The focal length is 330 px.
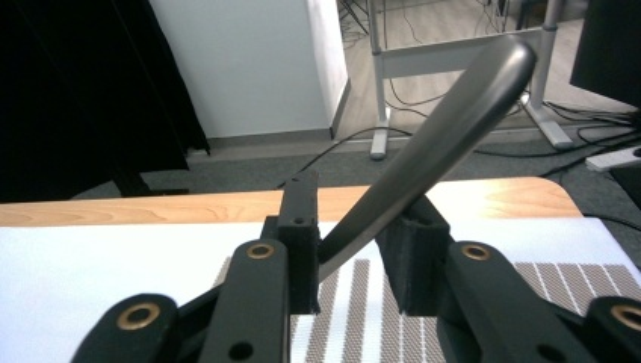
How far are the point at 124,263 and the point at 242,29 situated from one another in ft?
4.904

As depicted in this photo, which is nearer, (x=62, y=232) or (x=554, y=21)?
(x=62, y=232)

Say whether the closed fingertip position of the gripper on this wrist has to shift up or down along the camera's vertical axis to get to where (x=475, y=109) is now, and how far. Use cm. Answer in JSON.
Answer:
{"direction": "up", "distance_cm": 1.9}

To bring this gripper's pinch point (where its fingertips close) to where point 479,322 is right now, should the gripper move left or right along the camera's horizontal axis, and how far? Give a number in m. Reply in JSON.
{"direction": "right", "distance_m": 0.018}

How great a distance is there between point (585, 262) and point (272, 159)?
1.608 meters

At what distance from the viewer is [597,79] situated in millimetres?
1348

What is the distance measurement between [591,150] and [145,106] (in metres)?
1.794

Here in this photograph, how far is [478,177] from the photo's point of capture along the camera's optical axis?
130.0 cm

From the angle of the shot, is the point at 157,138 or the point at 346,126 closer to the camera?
the point at 157,138

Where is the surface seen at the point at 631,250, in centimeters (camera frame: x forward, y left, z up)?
(92.4, -87.9, -19.6)

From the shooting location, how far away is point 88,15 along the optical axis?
1127 millimetres

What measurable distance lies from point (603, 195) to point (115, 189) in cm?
205.5

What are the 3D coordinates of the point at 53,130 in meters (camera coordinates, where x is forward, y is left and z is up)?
(1.313, 1.072, 0.202)

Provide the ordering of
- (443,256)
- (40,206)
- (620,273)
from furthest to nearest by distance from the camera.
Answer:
(40,206) > (620,273) > (443,256)

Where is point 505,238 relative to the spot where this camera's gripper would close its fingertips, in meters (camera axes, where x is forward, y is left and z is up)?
(0.137, -0.133, -0.037)

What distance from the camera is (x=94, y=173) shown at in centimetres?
147.5

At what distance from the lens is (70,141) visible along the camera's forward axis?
1370 millimetres

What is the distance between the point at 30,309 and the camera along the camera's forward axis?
0.940ft

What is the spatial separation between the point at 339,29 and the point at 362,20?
1.857m

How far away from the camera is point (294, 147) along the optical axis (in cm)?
182.6

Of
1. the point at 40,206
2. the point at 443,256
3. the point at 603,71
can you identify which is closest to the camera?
the point at 443,256

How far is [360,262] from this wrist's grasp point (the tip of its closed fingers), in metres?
0.157

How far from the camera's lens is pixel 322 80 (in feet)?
5.523

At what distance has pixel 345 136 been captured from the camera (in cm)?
179.8

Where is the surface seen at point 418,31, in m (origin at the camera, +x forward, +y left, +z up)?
(3.082, -0.924, 1.413)

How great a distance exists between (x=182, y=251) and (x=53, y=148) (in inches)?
55.20

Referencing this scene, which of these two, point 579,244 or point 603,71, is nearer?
point 579,244
